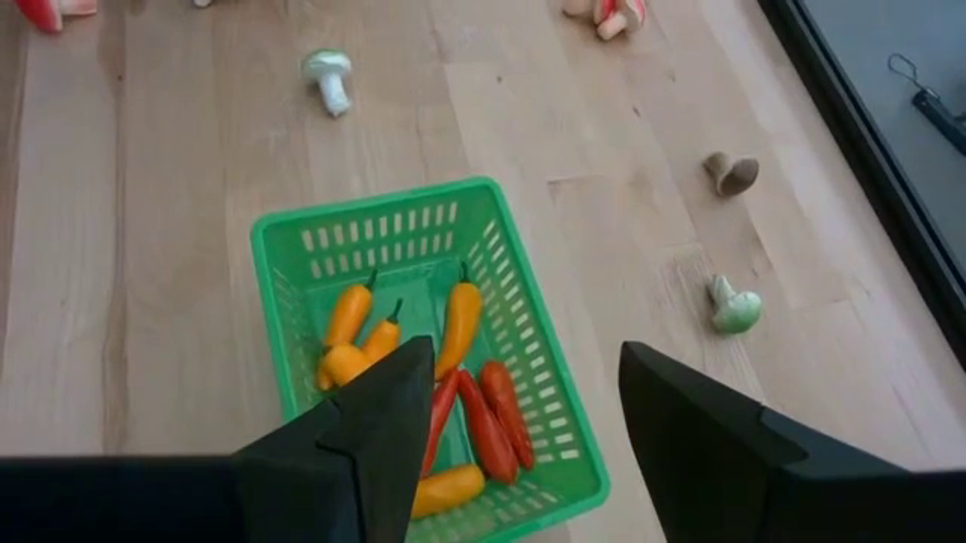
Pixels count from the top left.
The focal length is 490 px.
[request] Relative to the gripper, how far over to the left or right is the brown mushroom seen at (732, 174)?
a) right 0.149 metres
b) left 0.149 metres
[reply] a
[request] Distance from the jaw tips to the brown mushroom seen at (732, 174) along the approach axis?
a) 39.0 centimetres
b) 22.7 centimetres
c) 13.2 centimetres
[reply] b
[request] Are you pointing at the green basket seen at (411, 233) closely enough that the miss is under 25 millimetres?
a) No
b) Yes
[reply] a
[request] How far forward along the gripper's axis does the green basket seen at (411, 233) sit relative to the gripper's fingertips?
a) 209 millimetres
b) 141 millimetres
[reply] b
